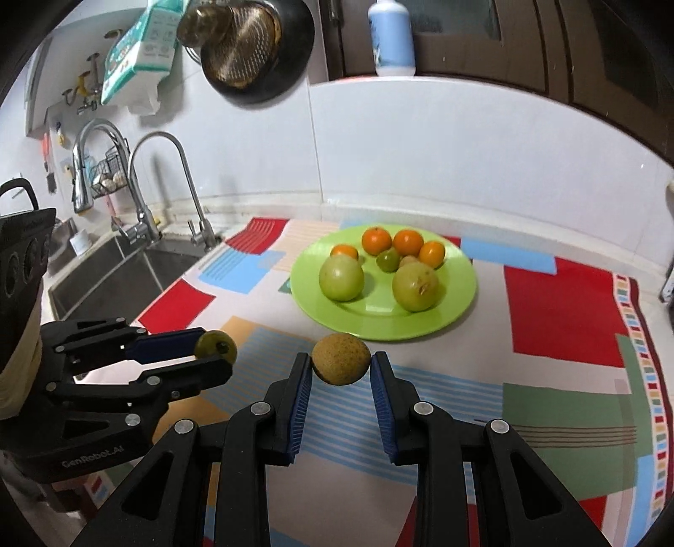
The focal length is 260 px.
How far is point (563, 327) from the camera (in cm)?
21.8
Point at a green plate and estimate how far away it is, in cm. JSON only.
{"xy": [373, 316], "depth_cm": 26.5}
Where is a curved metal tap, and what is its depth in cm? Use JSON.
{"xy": [204, 236], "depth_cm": 45.5}
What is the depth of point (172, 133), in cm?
44.1
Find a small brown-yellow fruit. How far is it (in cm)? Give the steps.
Pixel: (340, 356)
Edge pixels: (312, 359), (370, 359)
Size in pixels = 370 − 312 = 58 px
Physical size ≈ 2.7 cm
Distance = focal length × physical size / size in pixels = 260 × 2.7 / 58 = 12.1 cm
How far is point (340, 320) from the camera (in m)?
0.253
